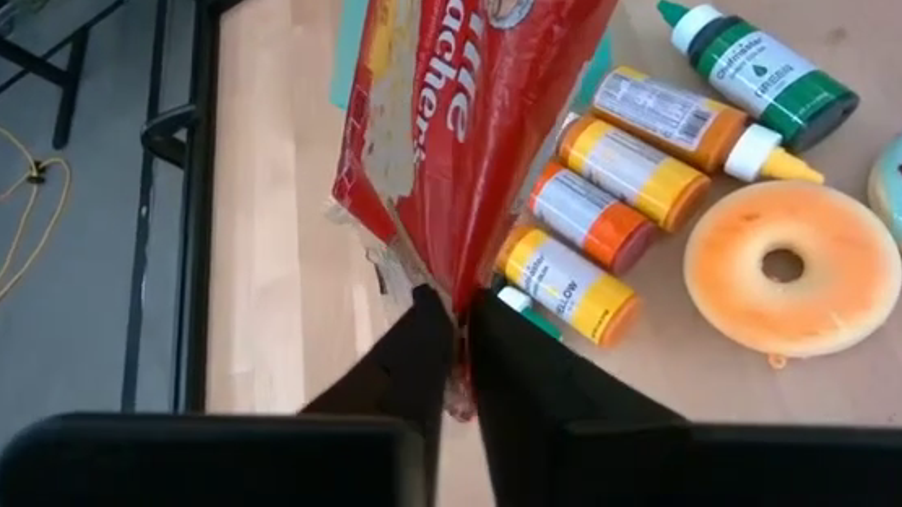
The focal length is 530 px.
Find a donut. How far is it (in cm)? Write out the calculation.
Position in the image: (802, 317)
Opposite edges: (747, 346), (838, 193)
Apparent span = √((838 − 747)² + (346 − 193)²) = 178 px
Real span ≈ 8.2 cm
Depth = focal length × real span ÷ apparent span = 530 × 8.2 ÷ 178 = 24.4 cm
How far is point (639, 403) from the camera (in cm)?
6.2
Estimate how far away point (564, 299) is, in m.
0.28
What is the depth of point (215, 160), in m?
0.52
